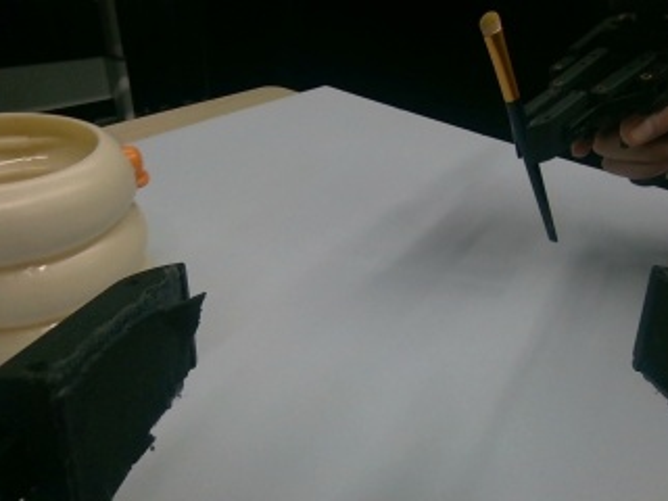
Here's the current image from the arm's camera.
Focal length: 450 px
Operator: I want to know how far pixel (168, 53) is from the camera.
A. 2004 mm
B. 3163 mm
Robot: A.
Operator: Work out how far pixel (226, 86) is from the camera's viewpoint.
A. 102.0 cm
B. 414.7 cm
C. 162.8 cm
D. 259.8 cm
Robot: C.
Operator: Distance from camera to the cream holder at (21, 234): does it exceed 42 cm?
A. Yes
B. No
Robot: B.
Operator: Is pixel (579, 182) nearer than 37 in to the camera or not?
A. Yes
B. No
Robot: A.
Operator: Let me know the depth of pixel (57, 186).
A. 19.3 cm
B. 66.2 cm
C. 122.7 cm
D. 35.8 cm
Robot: A.
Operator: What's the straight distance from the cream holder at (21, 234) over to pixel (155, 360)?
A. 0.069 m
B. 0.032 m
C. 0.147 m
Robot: C.
